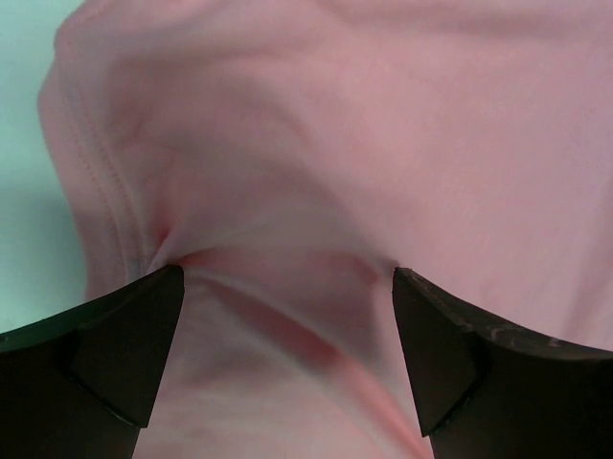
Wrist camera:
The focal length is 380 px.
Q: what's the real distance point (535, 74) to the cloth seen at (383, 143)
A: 6 centimetres
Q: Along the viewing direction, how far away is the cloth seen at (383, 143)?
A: 14 centimetres
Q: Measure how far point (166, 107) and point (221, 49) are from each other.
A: 3 centimetres
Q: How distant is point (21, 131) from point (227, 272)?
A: 9 centimetres
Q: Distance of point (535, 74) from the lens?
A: 14 centimetres
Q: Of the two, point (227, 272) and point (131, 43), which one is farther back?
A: point (227, 272)
